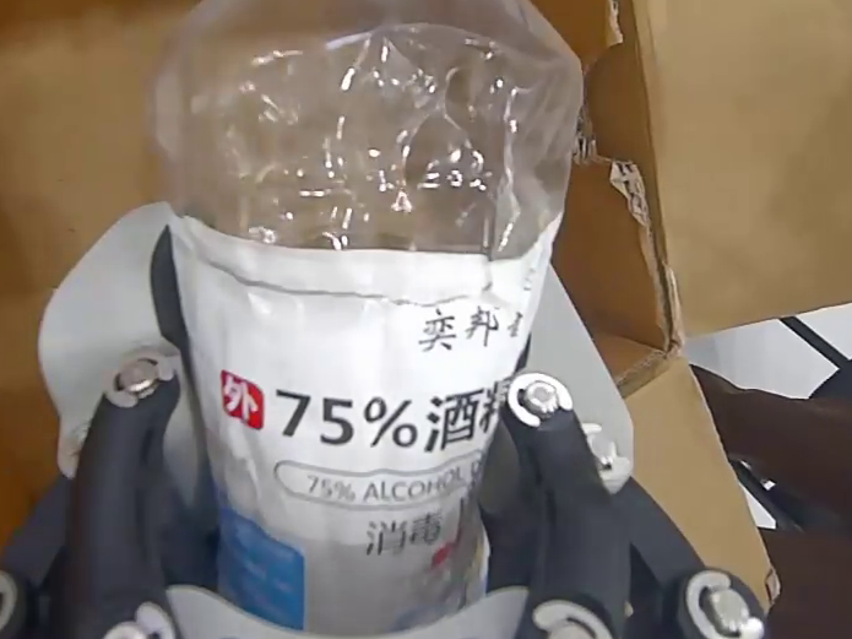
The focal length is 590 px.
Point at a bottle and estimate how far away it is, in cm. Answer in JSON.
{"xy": [368, 109], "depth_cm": 7.0}
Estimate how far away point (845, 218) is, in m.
0.243
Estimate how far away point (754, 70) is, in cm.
23.0
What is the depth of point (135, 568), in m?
0.068
